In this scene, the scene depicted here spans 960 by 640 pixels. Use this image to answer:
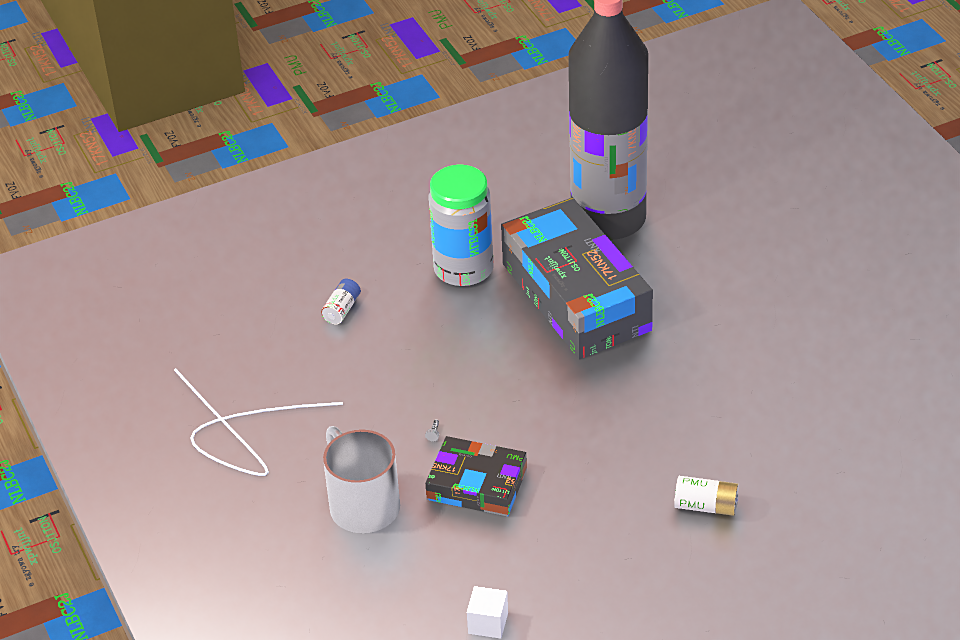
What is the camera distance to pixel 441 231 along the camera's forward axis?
8.100 feet

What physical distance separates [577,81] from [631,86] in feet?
0.195

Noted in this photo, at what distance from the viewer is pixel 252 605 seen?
2.199 meters

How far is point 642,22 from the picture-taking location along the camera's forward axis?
435.1 cm

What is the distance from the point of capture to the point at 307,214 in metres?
2.626

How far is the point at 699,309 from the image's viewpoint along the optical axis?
2480 millimetres

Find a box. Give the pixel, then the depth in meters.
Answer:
(476, 476), 2.275 meters

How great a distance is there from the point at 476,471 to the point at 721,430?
269 mm

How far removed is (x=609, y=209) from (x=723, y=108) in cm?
28.5

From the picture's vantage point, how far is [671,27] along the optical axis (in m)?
4.335

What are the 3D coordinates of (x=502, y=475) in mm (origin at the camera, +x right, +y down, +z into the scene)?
(23, 159, 2274)

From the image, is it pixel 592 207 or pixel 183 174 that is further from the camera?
pixel 183 174

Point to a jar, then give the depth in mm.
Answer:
[461,225], 2453 mm

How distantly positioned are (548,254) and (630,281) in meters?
0.101

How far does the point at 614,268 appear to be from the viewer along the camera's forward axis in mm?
2442

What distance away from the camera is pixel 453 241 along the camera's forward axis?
8.107 feet

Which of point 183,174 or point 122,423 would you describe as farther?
point 183,174

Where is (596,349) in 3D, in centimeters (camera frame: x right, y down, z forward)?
(12.7, 3.2, 243.2)

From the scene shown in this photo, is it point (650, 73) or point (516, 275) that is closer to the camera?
point (516, 275)
